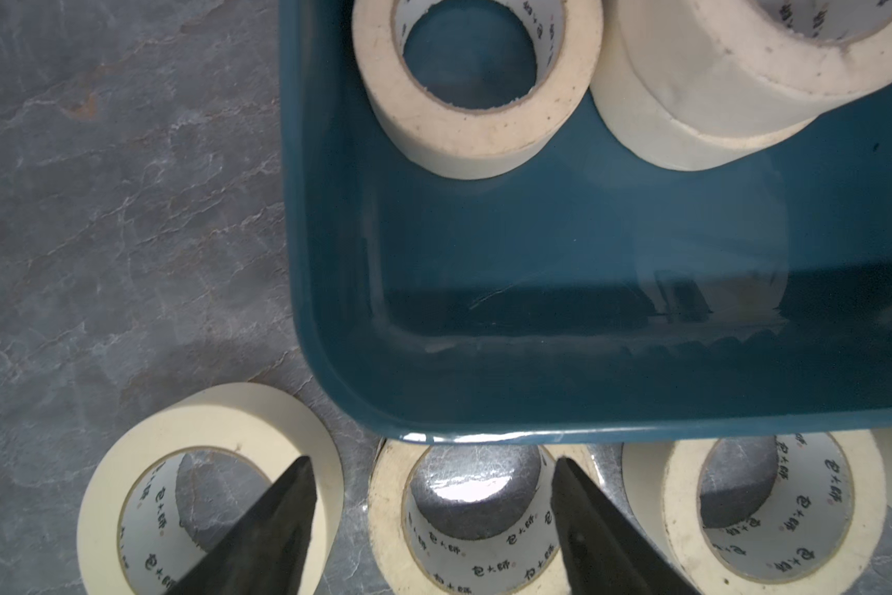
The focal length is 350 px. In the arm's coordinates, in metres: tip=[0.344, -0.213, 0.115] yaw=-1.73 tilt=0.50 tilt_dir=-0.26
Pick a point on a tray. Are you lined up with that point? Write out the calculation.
Tray: pixel (589, 297)
Where the gripper would land: (425, 427)
Offset right in the image ≈ 0.097 m
Offset up in the image ≈ 0.043 m
Image right, in the arm's axes = (cos(yaw), sin(yaw)) = (cos(-1.73), sin(-1.73)) = (-0.159, -0.987)
Image up, in the arm's axes = (-sin(yaw), cos(yaw)) = (0.987, -0.159)
Move = offset right · image right + offset up · image up = 0.097 · (-0.159, -0.987) + 0.043 · (0.987, -0.159) = (0.027, -0.103) m
Target = tip + move = (0.344, -0.213) + (0.027, -0.103) = (0.371, -0.316) m
Length of the move = √(0.027² + (-0.103)²) = 0.106 m
Lined up (within 0.02 m)? 0.106 ≥ 0.02, so no
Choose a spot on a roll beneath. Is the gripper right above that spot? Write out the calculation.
Roll beneath: pixel (800, 548)
Where the gripper would land: (425, 427)
Offset right in the image ≈ 0.198 m
Offset up in the image ≈ -0.080 m
Image right, in the arm's axes = (cos(yaw), sin(yaw)) = (cos(-1.73), sin(-1.73)) = (-0.159, -0.987)
Image up, in the arm's axes = (-sin(yaw), cos(yaw)) = (0.987, -0.159)
Move = offset right · image right + offset up · image up = 0.198 · (-0.159, -0.987) + (-0.080) · (0.987, -0.159) = (-0.110, -0.183) m
Target = tip + move = (0.344, -0.213) + (-0.110, -0.183) = (0.234, -0.396) m
Length of the move = √((-0.110)² + (-0.183)²) = 0.214 m
Lined up (within 0.02 m)? 0.214 ≥ 0.02, so no
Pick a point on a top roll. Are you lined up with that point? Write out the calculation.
Top roll: pixel (461, 143)
Where the gripper would land: (425, 427)
Offset right in the image ≈ 0.018 m
Offset up in the image ≈ 0.109 m
Image right, in the arm's axes = (cos(yaw), sin(yaw)) = (cos(-1.73), sin(-1.73)) = (-0.159, -0.987)
Image up, in the arm's axes = (-sin(yaw), cos(yaw)) = (0.987, -0.159)
Move = offset right · image right + offset up · image up = 0.018 · (-0.159, -0.987) + 0.109 · (0.987, -0.159) = (0.105, -0.035) m
Target = tip + move = (0.344, -0.213) + (0.105, -0.035) = (0.449, -0.248) m
Length of the move = √(0.105² + (-0.035)²) = 0.111 m
Lined up (within 0.02 m)? 0.111 ≥ 0.02, so no
